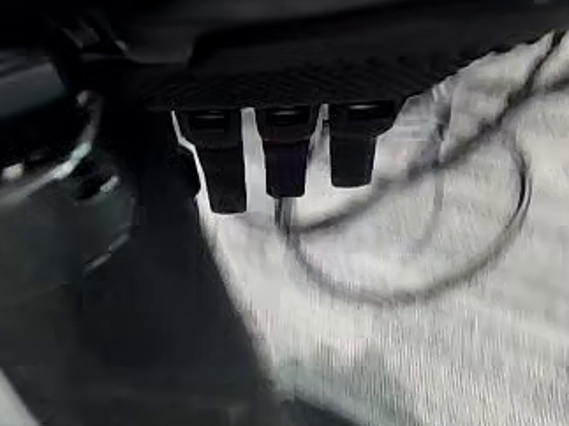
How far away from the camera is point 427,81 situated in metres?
0.071

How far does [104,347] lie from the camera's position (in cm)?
6.7

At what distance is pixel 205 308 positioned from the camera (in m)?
0.075

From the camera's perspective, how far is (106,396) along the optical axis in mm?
71

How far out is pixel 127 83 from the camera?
62 millimetres

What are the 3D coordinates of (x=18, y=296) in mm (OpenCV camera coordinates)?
(-32, 10, 60)

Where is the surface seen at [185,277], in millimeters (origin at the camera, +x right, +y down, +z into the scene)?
(-14, 9, 71)

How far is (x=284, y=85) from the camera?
0.068m

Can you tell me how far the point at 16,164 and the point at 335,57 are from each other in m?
0.038

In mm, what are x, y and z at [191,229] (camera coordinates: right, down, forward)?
(-13, 2, 73)

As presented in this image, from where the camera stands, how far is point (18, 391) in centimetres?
6.8

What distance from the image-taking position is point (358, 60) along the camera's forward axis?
6.2 centimetres

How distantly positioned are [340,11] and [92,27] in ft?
0.080

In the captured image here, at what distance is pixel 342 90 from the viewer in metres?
0.071
